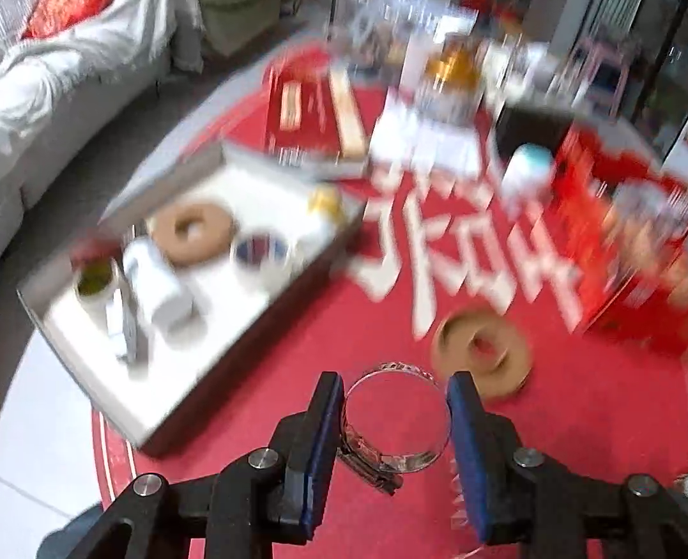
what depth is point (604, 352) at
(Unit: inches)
It's 12.5 inches away.
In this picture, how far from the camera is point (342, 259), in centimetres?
36.6 centimetres or so.
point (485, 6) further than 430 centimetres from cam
No
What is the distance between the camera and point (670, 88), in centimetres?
That's 142.6 centimetres.
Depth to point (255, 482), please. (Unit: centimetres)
7.0 centimetres, roughly.
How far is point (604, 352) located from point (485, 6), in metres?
That's roughly 4.057 metres.
